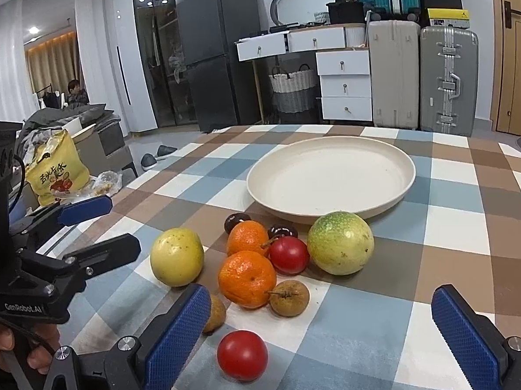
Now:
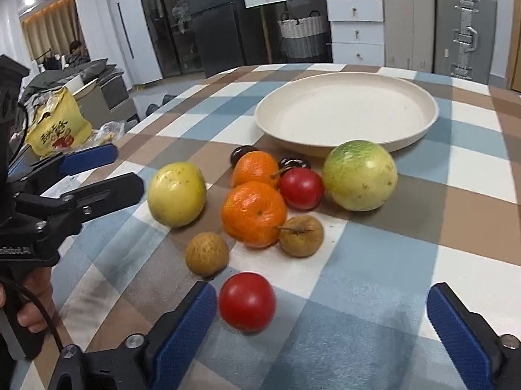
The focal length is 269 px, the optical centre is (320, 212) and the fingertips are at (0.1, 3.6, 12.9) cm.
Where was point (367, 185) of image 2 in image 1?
[345, 253]
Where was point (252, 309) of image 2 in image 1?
[247, 361]
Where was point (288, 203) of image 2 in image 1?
[277, 268]
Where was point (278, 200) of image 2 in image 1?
[268, 267]
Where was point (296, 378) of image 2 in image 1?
out of view
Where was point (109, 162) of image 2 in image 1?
[106, 212]
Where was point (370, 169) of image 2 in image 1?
[348, 239]
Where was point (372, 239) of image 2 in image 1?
[353, 299]
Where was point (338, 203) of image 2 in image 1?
[322, 269]
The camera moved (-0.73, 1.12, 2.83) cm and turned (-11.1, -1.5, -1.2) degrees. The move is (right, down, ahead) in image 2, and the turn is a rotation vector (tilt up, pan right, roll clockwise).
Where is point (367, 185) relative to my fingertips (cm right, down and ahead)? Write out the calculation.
Same point in image 1: (345, 253)
Lens distortion: too large to triangulate
Depth: about 19.2 cm
Right of the camera = (x - centre x) * depth / focal length = (367 - 320) * 19.2 / 269 = 3.4 cm
Down from the camera = (y - centre y) * depth / focal length = (185 - 212) * 19.2 / 269 = -1.9 cm
Offset = (right, down, depth) - fingertips = (3.4, -1.9, 19.2) - (0.1, 3.6, 12.9) = (3.3, -5.5, 6.3) cm
If I closed now, would that point be between the fingertips? no
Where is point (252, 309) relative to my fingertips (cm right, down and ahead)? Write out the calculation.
Same point in image 1: (247, 361)
Lens distortion: too large to triangulate
Depth: about 14.5 cm
Right of the camera: about -3.9 cm
Down from the camera: about 5.6 cm
Offset = (right, down, depth) - fingertips = (-3.9, 5.6, 14.5) - (0.1, 3.6, 12.9) = (-4.0, 2.0, 1.6) cm
If I closed now, would that point be between the fingertips? no
